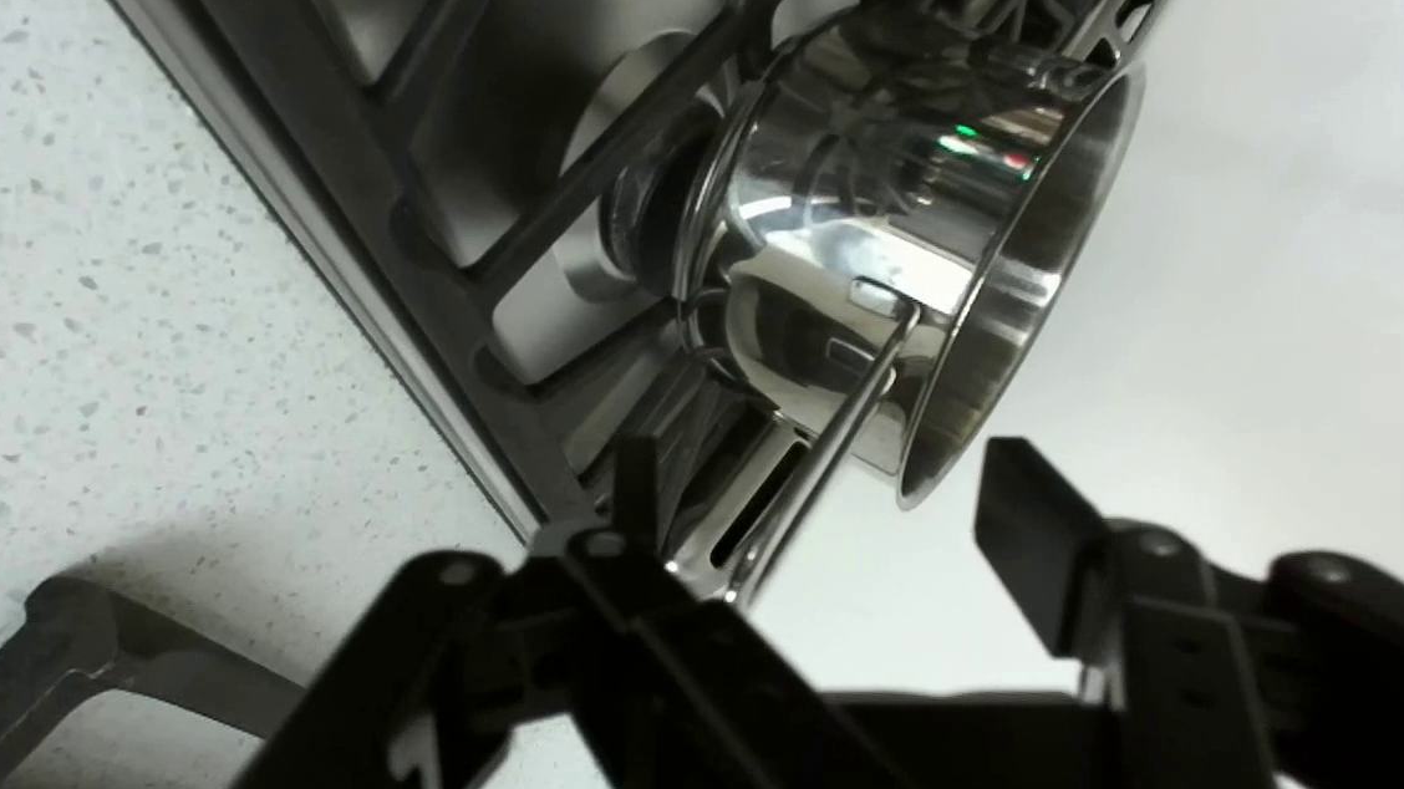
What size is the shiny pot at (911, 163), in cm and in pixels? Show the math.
Physical span ≈ 14.9 cm
Opposite edges: (781, 415), (980, 37)
Span in pixels = √((980 - 781)² + (415 - 37)²) = 427 px
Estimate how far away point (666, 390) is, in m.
0.391
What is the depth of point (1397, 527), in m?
0.533
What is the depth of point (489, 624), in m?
0.109
